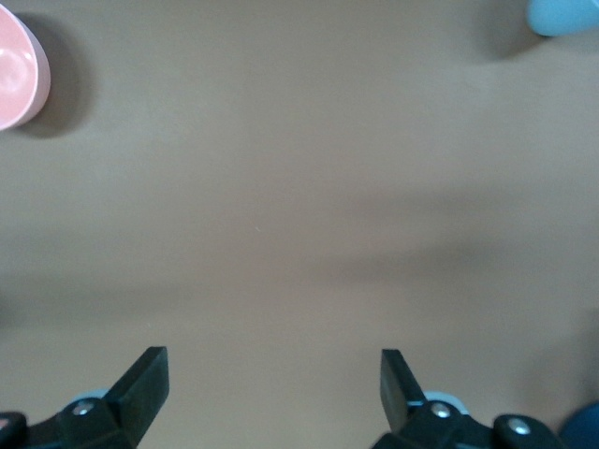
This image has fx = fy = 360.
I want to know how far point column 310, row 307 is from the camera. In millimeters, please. 487 millimeters
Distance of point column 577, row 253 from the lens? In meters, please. 0.481 meters
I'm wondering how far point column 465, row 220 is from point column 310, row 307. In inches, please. 9.2 inches
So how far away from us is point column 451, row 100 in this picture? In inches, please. 17.1 inches
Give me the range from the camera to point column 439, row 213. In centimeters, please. 46.4 centimeters
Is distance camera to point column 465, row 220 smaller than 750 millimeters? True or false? True
